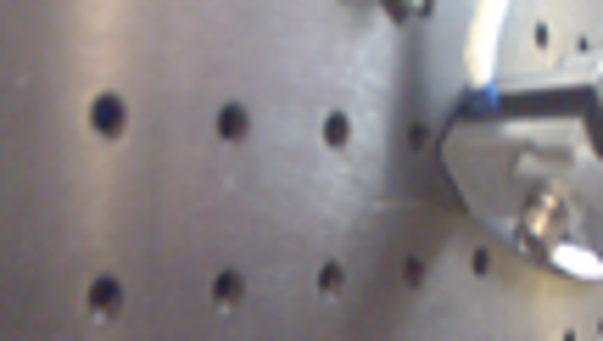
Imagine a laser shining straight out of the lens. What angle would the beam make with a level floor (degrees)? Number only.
58
